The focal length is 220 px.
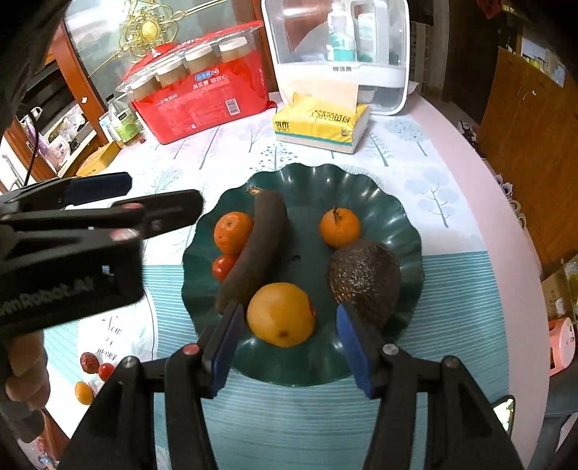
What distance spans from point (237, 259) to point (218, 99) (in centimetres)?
36.2

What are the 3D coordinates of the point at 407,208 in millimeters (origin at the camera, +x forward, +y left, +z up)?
(235, -141, 48)

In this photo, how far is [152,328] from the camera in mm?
208

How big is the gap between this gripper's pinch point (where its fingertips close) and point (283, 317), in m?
0.023

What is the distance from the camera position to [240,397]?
164mm

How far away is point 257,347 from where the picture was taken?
17.3cm

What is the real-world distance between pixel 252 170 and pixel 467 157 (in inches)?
14.67

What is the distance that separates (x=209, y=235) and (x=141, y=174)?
1.016 feet

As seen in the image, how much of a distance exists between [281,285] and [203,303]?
8.6 centimetres

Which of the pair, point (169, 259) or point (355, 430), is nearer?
point (355, 430)

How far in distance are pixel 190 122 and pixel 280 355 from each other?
18.62 inches

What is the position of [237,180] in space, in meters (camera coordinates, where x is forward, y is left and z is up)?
(0.304, 0.076, 0.099)

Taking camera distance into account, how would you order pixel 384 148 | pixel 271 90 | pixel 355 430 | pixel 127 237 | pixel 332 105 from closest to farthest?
pixel 127 237
pixel 355 430
pixel 332 105
pixel 384 148
pixel 271 90

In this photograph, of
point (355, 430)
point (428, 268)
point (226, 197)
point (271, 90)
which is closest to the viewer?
point (355, 430)

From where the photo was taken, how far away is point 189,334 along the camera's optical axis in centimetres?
20.1

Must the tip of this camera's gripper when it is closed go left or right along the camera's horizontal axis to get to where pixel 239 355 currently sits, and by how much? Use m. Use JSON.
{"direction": "left", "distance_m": 0.043}

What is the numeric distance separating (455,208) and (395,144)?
0.476ft

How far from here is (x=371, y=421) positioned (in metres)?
0.136

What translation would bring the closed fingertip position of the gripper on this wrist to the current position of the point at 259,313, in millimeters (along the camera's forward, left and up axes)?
(26, 23, -10)

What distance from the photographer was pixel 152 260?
258 millimetres

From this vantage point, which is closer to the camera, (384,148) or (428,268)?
(428,268)

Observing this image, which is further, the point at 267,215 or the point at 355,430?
the point at 267,215

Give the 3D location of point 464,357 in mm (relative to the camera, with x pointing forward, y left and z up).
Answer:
(143, -168, -104)

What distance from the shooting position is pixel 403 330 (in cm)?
14.7

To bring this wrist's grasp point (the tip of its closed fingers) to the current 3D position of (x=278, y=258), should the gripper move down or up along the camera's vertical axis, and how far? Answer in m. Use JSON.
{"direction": "up", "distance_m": 0.028}

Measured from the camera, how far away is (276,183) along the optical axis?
26.0 centimetres

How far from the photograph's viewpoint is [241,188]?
26.0 cm
